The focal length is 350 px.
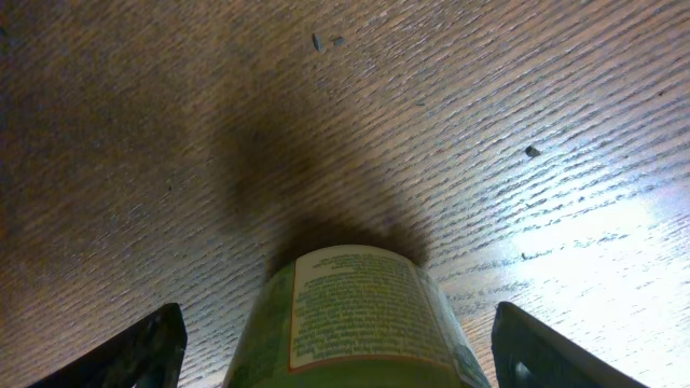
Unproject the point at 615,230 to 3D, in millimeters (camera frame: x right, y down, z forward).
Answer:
(88, 12, 111)

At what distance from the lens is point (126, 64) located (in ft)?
0.310

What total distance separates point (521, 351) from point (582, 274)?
0.054 meters

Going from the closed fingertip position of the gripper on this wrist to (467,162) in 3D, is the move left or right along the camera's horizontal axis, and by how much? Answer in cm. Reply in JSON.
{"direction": "right", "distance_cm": 3.8}

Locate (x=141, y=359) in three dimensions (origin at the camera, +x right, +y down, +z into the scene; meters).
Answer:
(-0.043, 0.036, 0.074)

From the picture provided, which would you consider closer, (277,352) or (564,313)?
(277,352)

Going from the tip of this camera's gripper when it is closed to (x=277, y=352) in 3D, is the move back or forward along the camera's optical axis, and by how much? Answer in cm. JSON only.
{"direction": "back", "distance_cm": 2.4}

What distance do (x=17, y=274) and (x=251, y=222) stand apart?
0.266 ft

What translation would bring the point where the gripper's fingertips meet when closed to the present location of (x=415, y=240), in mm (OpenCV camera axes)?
(24, -19, 17)

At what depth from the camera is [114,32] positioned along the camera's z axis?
0.302 feet

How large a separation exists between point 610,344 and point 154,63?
177mm

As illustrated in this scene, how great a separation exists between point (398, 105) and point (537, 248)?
6.6cm

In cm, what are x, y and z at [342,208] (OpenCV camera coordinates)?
(0.0, 0.5, 10.8)

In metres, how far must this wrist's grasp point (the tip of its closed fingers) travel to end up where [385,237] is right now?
0.030

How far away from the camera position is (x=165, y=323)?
84mm

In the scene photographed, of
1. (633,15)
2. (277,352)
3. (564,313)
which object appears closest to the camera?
(277,352)

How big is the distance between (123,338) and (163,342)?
1.3 cm

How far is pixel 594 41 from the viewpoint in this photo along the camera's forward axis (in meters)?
0.094

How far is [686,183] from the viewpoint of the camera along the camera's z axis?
0.350 ft

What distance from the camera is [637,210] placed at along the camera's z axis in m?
0.109

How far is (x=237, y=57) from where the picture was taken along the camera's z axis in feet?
0.309

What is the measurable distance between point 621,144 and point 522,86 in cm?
3.6

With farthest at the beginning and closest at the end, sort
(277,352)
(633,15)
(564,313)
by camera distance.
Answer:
1. (564,313)
2. (633,15)
3. (277,352)

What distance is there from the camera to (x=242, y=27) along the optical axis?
9.2 cm

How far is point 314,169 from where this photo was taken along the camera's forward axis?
0.342 ft

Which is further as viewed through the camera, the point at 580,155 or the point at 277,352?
the point at 580,155

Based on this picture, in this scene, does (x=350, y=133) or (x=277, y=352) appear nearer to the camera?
(x=277, y=352)
